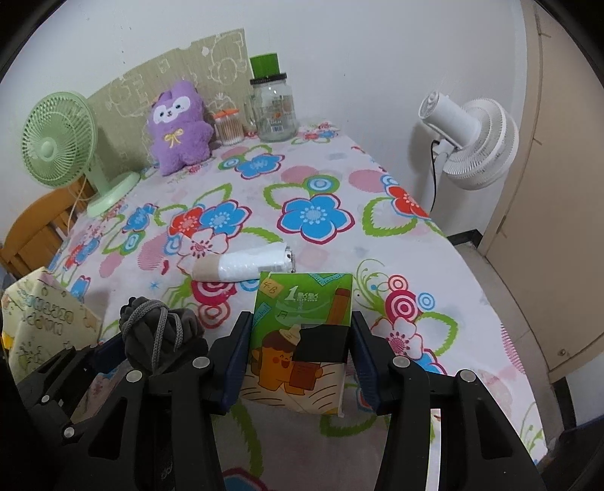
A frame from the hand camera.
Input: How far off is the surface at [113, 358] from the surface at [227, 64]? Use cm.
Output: They're about 59.2 cm apart.
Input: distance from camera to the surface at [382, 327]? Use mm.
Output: Roughly 155 mm.
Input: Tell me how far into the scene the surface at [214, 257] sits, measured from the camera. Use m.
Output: 0.200 m or so.
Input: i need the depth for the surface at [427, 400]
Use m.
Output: 0.051 m, roughly.
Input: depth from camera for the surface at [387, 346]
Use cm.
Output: 8.4 cm from the camera.
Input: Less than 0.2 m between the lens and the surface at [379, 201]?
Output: No
